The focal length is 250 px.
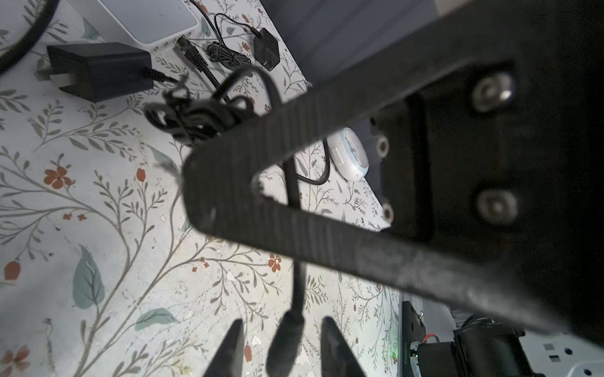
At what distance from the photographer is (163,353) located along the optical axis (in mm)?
149

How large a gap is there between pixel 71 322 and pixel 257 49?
0.38 meters

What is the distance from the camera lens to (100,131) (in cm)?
16.6

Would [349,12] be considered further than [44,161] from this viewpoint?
Yes

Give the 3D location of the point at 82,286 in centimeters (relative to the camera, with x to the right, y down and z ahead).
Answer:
(-12.1, 5.0, 12.9)

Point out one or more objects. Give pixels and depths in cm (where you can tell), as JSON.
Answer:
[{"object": "white box", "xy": [132, 4], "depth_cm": 20.6}, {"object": "plug", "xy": [284, 348]}, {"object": "cable", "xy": [299, 286]}, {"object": "floral table", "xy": [38, 235], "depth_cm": 12.2}, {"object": "black adapter", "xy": [101, 69], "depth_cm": 15.2}]

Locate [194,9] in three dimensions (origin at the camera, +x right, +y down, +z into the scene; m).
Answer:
(-0.139, -0.215, 0.314)

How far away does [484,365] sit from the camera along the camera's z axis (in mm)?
328

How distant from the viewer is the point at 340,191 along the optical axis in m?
0.45

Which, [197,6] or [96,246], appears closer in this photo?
[96,246]

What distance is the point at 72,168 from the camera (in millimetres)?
145

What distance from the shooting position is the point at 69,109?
0.15 meters

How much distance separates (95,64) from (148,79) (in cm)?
4.2

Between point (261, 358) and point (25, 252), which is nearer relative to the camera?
point (25, 252)

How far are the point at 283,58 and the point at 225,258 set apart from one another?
1.295 ft

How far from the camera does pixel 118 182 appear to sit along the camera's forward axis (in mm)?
164

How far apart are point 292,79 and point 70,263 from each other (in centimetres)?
42.8

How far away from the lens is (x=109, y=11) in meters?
0.18
